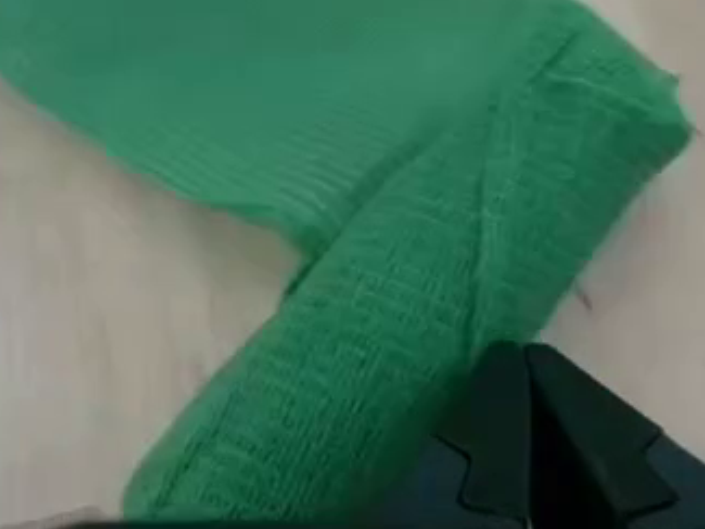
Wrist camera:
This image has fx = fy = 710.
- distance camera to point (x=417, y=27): 147 millimetres.
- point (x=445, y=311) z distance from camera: 116 millimetres.
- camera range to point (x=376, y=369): 113 millimetres.
